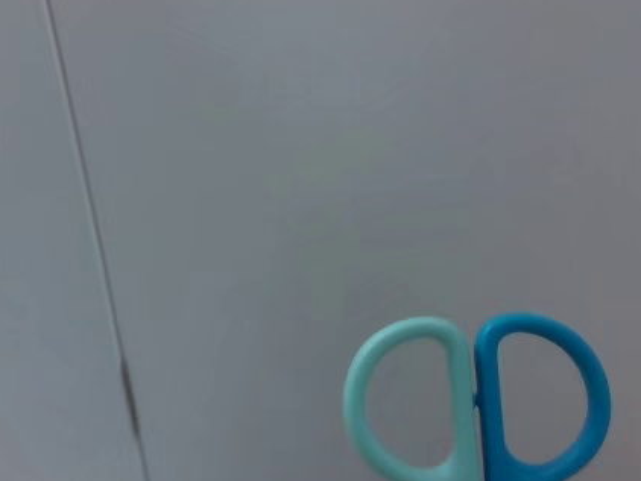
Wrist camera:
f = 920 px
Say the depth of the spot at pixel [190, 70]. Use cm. 45.3 cm
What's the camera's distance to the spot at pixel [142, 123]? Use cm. 48.6 cm
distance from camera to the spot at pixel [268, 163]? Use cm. 43.6 cm
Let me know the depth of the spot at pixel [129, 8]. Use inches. 18.5 in
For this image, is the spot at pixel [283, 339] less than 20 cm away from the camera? No
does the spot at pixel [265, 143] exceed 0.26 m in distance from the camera Yes
